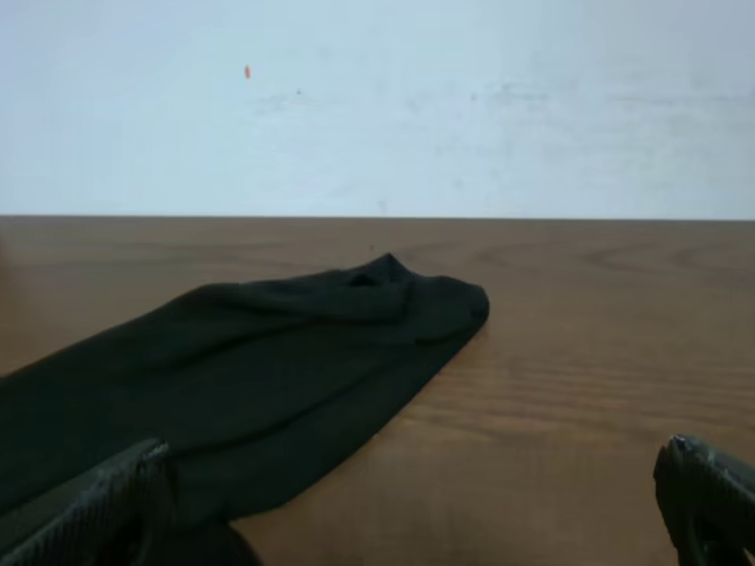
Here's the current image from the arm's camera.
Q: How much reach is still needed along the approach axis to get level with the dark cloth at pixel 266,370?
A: About 22.6 cm.
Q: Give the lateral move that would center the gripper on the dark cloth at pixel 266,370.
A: Left 10.7 cm.
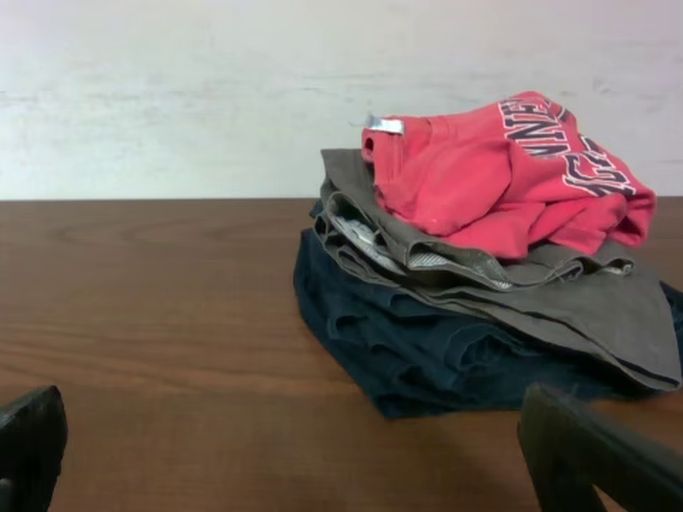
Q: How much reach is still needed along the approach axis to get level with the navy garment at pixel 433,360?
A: About 17.4 cm.
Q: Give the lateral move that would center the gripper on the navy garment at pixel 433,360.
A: Right 9.3 cm.
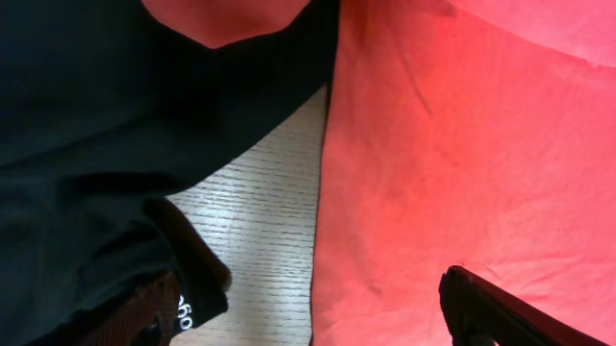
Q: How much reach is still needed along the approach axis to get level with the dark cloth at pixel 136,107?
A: About 6.8 cm.
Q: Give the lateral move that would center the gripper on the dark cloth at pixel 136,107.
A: Left 7.8 cm.
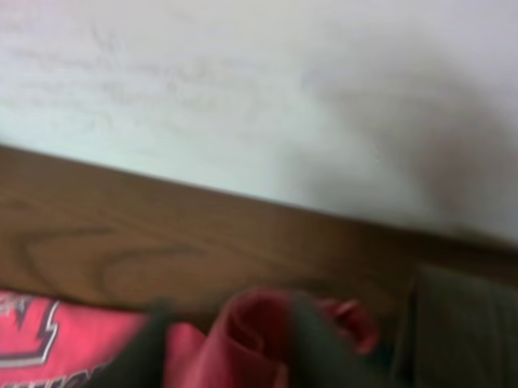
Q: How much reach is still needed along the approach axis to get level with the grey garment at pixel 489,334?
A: About 5.2 cm.
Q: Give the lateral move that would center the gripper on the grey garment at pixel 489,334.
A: Right 12.5 cm.
